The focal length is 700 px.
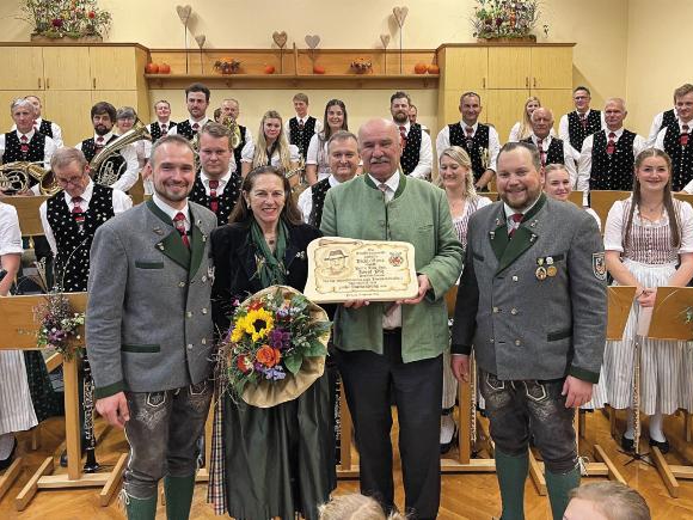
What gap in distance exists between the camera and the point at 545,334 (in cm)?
271

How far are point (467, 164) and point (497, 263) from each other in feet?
6.06

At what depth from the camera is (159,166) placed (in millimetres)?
2731

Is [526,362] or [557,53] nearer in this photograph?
[526,362]

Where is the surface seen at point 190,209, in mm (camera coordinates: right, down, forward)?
(-635, -205, 2872)

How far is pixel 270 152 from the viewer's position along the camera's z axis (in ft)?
21.9

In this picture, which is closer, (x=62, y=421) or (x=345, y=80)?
(x=62, y=421)

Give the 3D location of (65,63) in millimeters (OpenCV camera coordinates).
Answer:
(-4074, -2840, 10279)

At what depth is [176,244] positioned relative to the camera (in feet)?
9.00

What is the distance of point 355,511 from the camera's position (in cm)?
162

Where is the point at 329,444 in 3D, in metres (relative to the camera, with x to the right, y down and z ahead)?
(-0.07, 0.77, 2.95)

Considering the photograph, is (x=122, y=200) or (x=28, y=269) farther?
(x=28, y=269)

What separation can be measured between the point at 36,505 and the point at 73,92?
25.8 ft

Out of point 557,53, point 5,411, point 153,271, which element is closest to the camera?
point 153,271

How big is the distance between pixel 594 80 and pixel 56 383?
9245mm

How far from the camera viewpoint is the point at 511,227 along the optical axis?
278 centimetres

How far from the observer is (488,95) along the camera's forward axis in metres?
10.3

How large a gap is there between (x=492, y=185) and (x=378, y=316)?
5.36 m

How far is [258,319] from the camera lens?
8.57ft

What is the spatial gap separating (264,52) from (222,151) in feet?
24.4

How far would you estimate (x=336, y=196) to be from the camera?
300cm

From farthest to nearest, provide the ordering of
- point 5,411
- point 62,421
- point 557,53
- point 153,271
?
point 557,53 → point 62,421 → point 5,411 → point 153,271

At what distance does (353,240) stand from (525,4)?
9048 mm
